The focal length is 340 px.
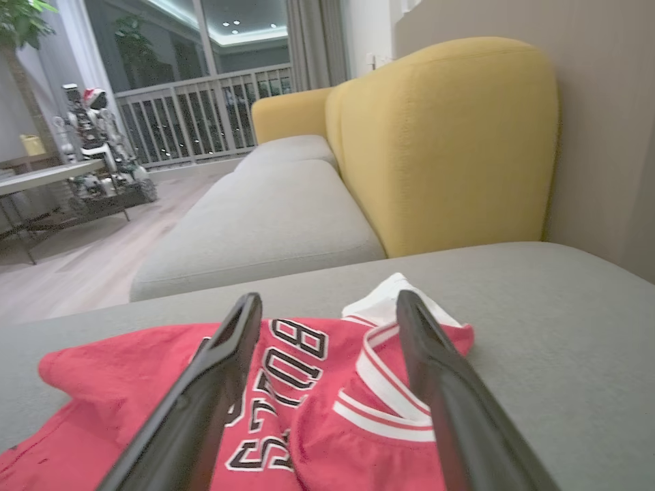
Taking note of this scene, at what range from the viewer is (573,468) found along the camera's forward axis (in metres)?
0.215

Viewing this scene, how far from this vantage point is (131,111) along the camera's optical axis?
3.874m

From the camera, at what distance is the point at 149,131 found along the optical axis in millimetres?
3955

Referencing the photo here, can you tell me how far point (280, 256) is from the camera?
2.293 ft

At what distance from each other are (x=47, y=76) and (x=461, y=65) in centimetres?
427.5

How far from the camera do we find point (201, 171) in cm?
395.0

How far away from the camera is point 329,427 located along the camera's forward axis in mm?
238

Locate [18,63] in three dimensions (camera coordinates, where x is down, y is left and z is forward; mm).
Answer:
(-1537, 2594, 2787)

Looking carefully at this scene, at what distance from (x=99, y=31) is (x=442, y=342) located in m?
4.866

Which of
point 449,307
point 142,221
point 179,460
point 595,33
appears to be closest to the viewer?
point 179,460

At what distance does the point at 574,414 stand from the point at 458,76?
52.8cm

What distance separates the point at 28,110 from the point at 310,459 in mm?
3945

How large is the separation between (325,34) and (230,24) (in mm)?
1046

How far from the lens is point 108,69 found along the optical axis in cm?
374.6

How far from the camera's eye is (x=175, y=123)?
3.934 m

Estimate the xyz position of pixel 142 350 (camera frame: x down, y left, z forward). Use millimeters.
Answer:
(112, 197, 347)

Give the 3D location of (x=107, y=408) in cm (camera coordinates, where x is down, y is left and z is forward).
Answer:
(13.9, 18.9, 27.2)

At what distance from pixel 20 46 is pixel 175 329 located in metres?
3.714

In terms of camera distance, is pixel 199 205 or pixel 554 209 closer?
pixel 554 209

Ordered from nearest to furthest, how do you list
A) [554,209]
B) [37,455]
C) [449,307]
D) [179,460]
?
[179,460]
[37,455]
[449,307]
[554,209]

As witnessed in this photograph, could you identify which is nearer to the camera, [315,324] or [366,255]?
[315,324]

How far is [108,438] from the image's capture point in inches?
10.69
